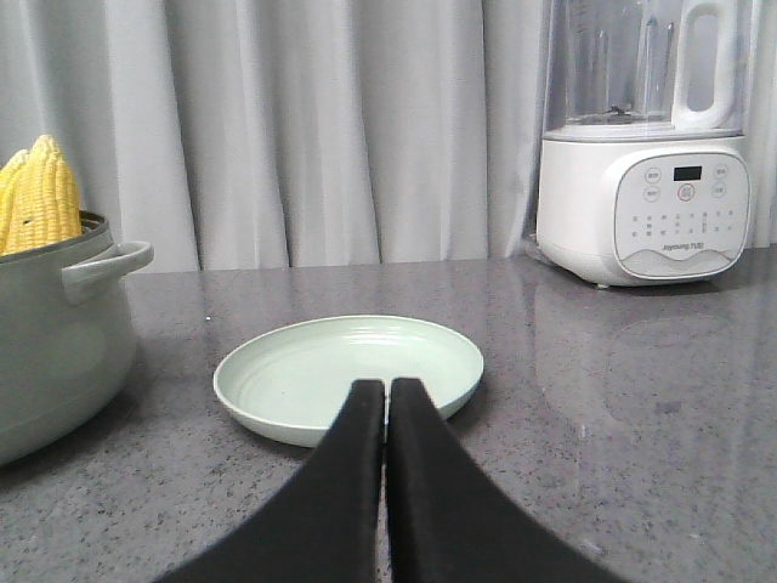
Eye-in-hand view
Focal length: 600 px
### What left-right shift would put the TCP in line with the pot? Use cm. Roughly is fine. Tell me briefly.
20 cm to the left, roughly.

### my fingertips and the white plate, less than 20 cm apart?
no

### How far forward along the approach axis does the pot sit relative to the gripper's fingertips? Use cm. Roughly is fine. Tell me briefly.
24 cm or so.

